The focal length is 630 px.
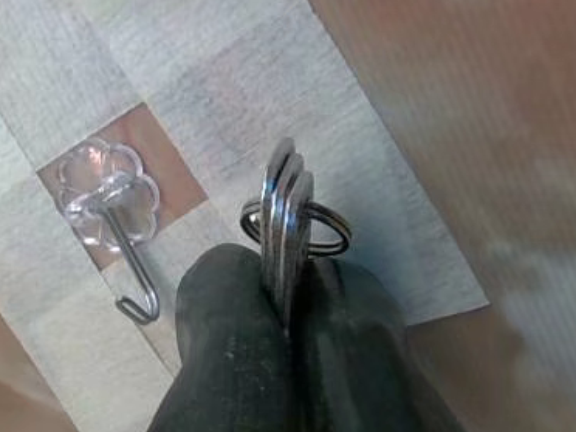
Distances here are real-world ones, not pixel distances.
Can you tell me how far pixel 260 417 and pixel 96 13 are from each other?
83mm

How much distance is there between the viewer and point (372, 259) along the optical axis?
11.2cm

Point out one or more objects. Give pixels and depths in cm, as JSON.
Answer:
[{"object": "hook", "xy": [127, 251], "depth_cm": 12.7}, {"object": "keys", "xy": [285, 219], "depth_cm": 8.9}]

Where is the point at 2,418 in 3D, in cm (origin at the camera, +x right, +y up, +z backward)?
(-7.8, -5.6, -15.9)

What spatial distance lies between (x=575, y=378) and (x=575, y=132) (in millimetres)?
44

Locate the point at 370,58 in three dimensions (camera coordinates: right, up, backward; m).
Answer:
(0.013, 0.025, -0.102)

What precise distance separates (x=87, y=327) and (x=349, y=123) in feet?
0.253

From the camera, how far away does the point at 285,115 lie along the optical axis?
10.9 centimetres

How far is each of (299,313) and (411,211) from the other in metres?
0.028

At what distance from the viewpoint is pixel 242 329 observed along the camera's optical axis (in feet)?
0.252

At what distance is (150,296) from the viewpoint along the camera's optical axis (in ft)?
0.426

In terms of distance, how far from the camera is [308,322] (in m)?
0.088

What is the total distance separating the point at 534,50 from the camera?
95 mm

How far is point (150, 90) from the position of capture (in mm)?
114

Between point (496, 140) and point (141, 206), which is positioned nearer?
point (496, 140)

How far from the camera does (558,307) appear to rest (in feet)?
0.349
